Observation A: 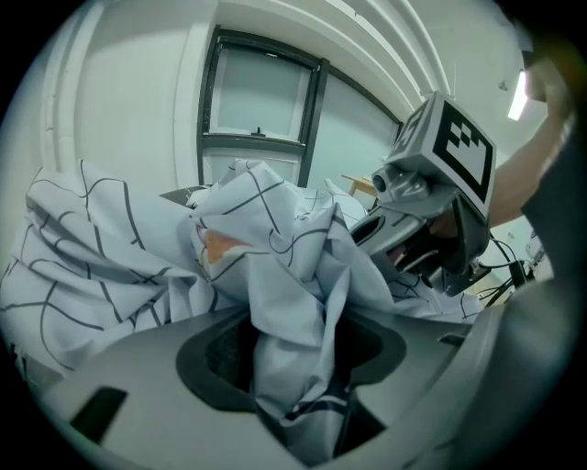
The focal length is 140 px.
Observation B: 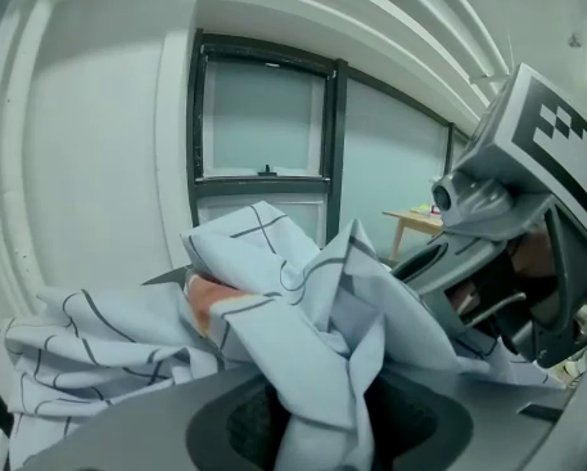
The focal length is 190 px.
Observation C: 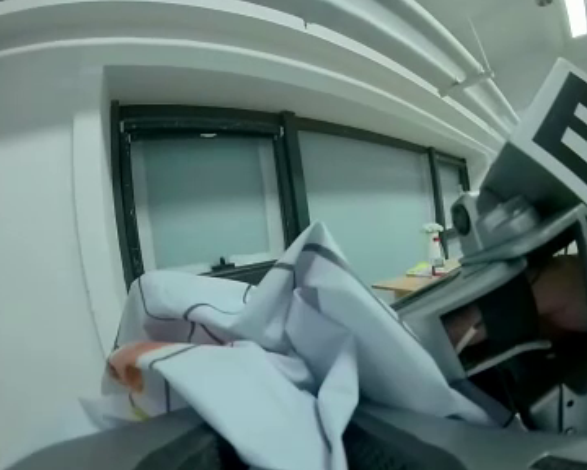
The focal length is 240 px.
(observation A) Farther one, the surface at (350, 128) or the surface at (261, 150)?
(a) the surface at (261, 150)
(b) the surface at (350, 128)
b
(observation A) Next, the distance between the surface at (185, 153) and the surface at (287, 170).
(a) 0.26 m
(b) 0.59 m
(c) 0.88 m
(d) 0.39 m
c
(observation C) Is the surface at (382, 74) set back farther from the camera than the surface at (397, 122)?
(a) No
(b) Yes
a
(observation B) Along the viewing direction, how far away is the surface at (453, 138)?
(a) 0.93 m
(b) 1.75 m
b
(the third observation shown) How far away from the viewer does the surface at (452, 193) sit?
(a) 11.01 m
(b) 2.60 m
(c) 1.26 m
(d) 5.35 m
b
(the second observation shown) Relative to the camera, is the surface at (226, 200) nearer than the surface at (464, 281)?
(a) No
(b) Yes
a
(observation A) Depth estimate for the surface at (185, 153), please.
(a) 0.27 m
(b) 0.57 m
b
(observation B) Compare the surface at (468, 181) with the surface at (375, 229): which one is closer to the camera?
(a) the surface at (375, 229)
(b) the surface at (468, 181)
b
